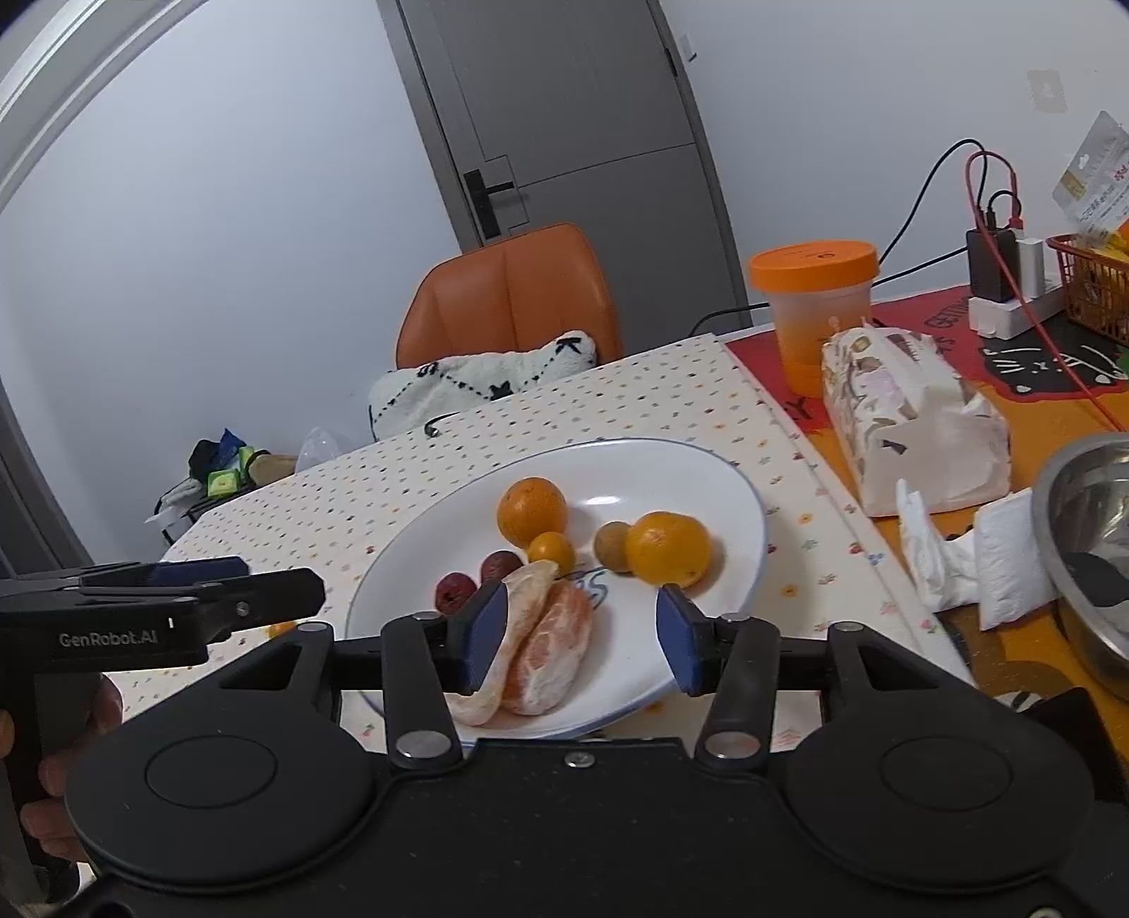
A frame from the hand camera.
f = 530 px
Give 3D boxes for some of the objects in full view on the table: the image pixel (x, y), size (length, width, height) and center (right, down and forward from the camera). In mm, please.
1. crumpled white tissue: [996, 565], [80, 38, 37], [166, 40, 161] mm

